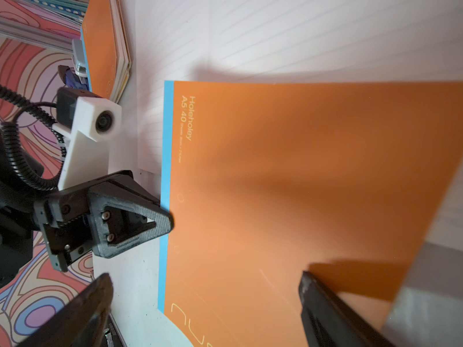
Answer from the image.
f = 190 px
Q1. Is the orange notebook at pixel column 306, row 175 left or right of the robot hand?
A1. Right.

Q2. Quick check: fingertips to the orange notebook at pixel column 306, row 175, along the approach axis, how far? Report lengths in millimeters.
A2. 22mm.

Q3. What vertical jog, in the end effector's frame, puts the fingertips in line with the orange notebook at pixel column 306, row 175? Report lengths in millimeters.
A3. Up: 45mm.

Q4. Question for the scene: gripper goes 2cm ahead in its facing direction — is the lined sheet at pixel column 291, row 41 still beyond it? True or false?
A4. True.

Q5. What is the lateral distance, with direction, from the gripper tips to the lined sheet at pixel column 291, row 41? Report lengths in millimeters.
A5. Right: 40mm.

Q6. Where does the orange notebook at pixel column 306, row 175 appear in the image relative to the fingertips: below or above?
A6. Above.

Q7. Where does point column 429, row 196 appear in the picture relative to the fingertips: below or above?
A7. Above.

